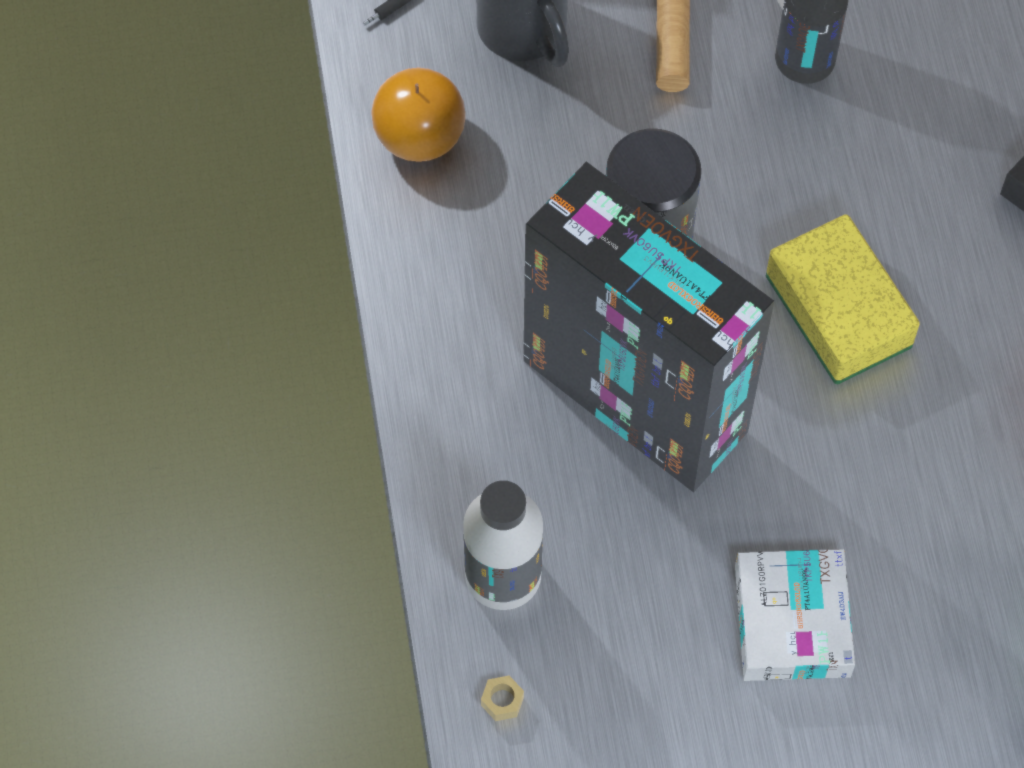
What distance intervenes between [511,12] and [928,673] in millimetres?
569

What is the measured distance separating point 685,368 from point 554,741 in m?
0.275

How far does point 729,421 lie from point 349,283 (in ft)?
3.970

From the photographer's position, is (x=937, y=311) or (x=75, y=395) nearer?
(x=937, y=311)

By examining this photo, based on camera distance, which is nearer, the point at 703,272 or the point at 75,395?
the point at 703,272

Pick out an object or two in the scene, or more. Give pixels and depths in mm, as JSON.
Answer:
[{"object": "plug", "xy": [386, 10], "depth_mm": 2065}, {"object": "box", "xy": [794, 615], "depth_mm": 1840}]

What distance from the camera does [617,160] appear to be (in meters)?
1.880

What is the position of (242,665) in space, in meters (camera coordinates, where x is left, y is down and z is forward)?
(0.280, 0.293, 2.822)

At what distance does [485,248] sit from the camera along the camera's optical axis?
198.9cm

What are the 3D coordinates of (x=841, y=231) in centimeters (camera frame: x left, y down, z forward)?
(-23.7, -11.0, 195.1)

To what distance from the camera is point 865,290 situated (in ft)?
6.335

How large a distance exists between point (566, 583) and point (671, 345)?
22.2 cm

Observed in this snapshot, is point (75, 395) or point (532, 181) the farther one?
point (75, 395)

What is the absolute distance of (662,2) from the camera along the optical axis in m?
2.053

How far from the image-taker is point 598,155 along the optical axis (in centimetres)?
202.2

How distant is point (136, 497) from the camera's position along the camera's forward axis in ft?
9.522

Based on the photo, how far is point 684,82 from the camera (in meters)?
2.031

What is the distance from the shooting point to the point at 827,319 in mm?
1921
